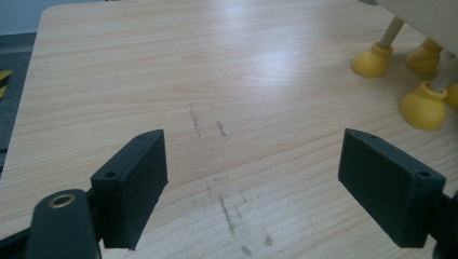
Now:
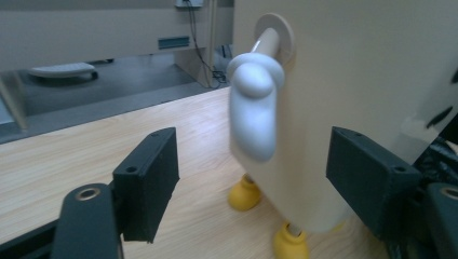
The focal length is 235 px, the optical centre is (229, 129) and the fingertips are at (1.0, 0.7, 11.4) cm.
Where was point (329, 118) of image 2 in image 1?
out of view
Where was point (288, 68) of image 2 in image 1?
out of view
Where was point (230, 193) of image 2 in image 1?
[356, 59]
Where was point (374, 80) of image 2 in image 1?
out of view
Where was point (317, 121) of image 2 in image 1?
out of view
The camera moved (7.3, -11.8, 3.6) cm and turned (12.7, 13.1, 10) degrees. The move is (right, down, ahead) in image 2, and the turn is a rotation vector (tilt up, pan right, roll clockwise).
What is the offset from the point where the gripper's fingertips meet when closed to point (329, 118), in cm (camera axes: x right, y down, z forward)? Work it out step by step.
Match in image 1: out of view, so can't triangulate
Estimated depth ≈ 14.6 cm
Right of the camera = (x - centre x) · depth / focal length = (329 - 229) · 14.6 / 235 = 6.2 cm
Down from the camera = (y - centre y) · depth / focal length = (118 - 129) · 14.6 / 235 = -0.7 cm
From the fingertips = (right, down, depth) - fingertips = (6.2, -0.7, 14.6) - (1.0, 0.7, 11.4) = (5.2, -1.4, 3.2) cm
If I closed now, would that point be between the fingertips? no
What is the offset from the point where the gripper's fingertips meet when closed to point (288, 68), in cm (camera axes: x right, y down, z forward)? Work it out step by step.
Match in image 1: out of view, so can't triangulate
Estimated depth ≈ 16.8 cm
Right of the camera = (x - centre x) · depth / focal length = (288 - 229) · 16.8 / 235 = 4.2 cm
Down from the camera = (y - centre y) · depth / focal length = (68 - 129) · 16.8 / 235 = -4.4 cm
From the fingertips = (right, down, depth) - fingertips = (4.2, -4.4, 16.8) - (1.0, 0.7, 11.4) = (3.2, -5.1, 5.4) cm
If I closed now, would that point be between the fingertips? no
